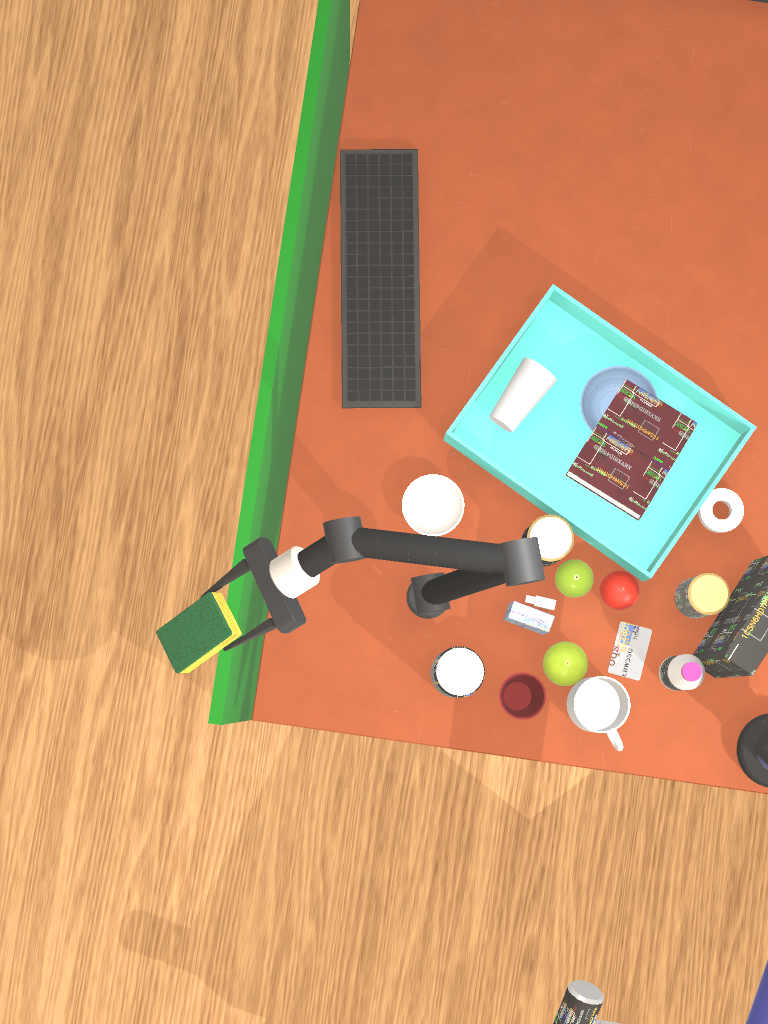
What's the camera depth reading for the mug at pixel (599, 706)?
284 cm
Please identify which of the surface at (452, 655) and the surface at (157, 750) is nearest the camera.
the surface at (452, 655)
Is the surface at (323, 199) farther from the camera than the cup at pixel (522, 696)? Reply YES or NO.
YES
From this vantage point, how far off is the surface at (386, 587)?
286 cm
Find the real distance, not the image one, between the mug at pixel (599, 706) and the cup at pixel (522, 696).
13 cm
